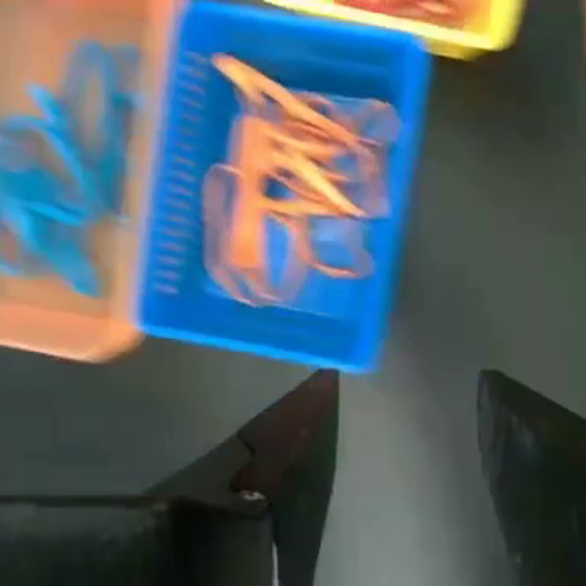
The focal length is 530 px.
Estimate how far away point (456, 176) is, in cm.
28.8
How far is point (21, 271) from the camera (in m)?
0.30
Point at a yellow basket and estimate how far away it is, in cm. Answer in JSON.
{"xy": [487, 33], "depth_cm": 22.6}
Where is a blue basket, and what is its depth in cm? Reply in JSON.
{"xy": [332, 57], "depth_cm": 25.3}
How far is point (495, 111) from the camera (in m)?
0.28
